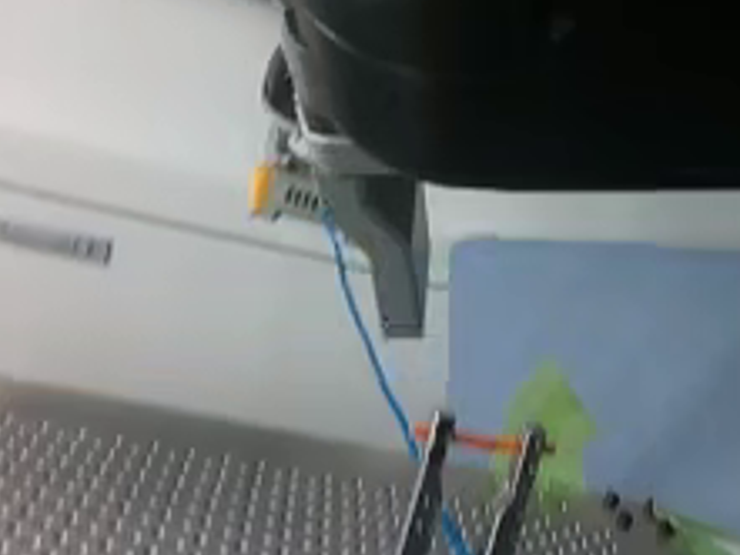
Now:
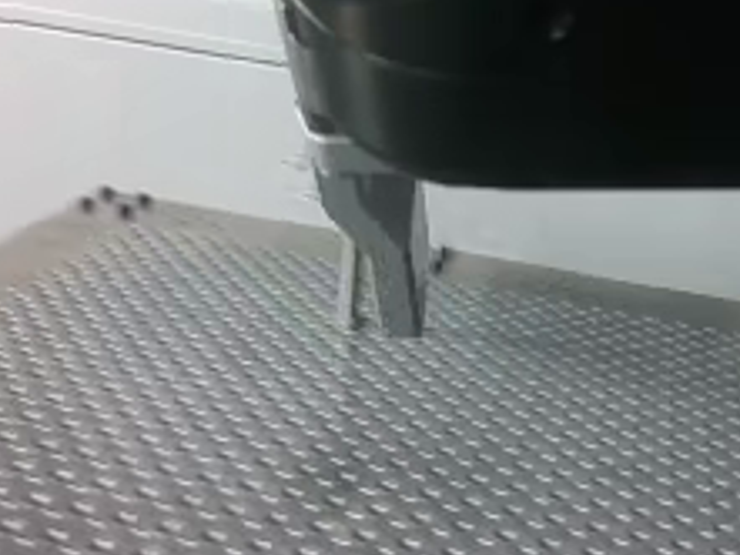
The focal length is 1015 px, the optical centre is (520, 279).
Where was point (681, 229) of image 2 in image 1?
[219, 346]
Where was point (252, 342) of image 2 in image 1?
out of view
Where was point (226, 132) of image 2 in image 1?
out of view
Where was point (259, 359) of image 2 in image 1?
out of view
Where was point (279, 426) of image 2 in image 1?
out of view
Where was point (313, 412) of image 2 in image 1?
out of view
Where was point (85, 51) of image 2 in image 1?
out of view
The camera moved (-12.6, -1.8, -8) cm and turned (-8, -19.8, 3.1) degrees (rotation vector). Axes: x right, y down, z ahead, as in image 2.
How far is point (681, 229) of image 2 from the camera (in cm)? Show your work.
In image 1: (219, 346)
Lens distortion: small
Corrected for the turn = (219, 346) rotated by (8, 19.8, -3.1) degrees = (579, 209)
Disparity in x = 579 − 681 = -102 px
Pixels from centre = 579 − 520 = 59 px
Depth = (focal length × move right − pixels from centre × move ahead) / disparity = (1015 × (-12.6) − 59 × (-8)) / (-102) = (-12789 − (-472)) / (-102) = -12317 / (-102) = 120.8 cm
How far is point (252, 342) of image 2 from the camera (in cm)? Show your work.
In image 1: out of view, so can't triangulate
Depth by eye ≈ 60.5 cm
